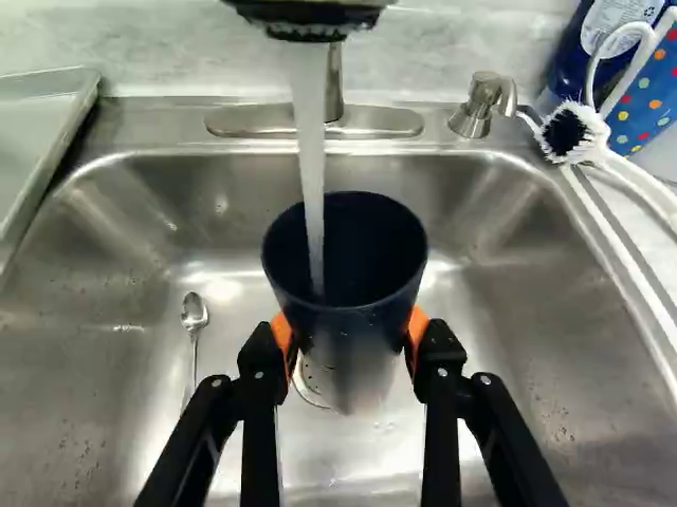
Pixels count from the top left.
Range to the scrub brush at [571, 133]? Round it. 27cm
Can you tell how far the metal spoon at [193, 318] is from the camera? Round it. 37cm
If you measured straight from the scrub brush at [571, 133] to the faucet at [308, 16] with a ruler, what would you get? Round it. 35cm
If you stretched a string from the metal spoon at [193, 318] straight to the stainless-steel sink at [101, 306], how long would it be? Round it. 11cm
